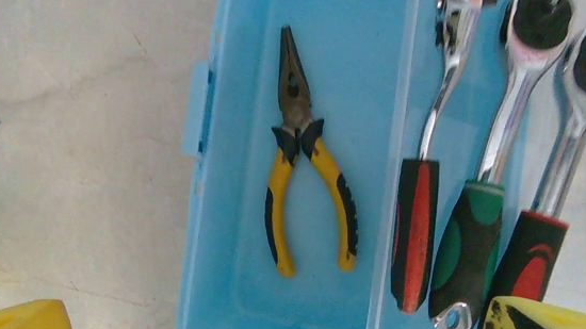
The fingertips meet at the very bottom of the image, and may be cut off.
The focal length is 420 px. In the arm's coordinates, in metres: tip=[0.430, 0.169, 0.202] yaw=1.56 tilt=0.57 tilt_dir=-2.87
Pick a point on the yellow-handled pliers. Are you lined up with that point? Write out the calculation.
Yellow-handled pliers: pixel (299, 134)
Where the gripper would land: (325, 241)
Error right in the picture: about -0.014 m
Error up in the picture: about 0.069 m
Picture right, in the arm's axes = (cos(yaw), sin(yaw)) = (cos(1.56), sin(1.56)) = (0.011, 1.000)
Picture up, in the arm's axes = (-sin(yaw), cos(yaw)) = (-1.000, 0.011)
Move = error right * picture right + error up * picture up = -0.014 * (0.011, 1.000) + 0.069 * (-1.000, 0.011) = (-0.069, -0.013) m
Goal = tip + move = (0.430, 0.169) + (-0.069, -0.013) = (0.361, 0.156) m
Length of the move = sqrt((-0.069)^2 + (-0.013)^2) = 0.070 m
Lined up (within 0.02 m)? 0.070 >= 0.02, so no
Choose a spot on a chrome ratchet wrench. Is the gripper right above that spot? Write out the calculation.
Chrome ratchet wrench: pixel (536, 23)
Where the gripper would land: (325, 241)
Error right in the picture: about 0.095 m
Error up in the picture: about 0.097 m
Picture right, in the arm's axes = (cos(yaw), sin(yaw)) = (cos(1.56), sin(1.56)) = (0.011, 1.000)
Picture up, in the arm's axes = (-sin(yaw), cos(yaw)) = (-1.000, 0.011)
Move = error right * picture right + error up * picture up = 0.095 * (0.011, 1.000) + 0.097 * (-1.000, 0.011) = (-0.096, 0.096) m
Goal = tip + move = (0.430, 0.169) + (-0.096, 0.096) = (0.334, 0.265) m
Length of the move = sqrt((-0.096)^2 + 0.096^2) = 0.136 m
Lined up (within 0.02 m)? 0.136 >= 0.02, so no
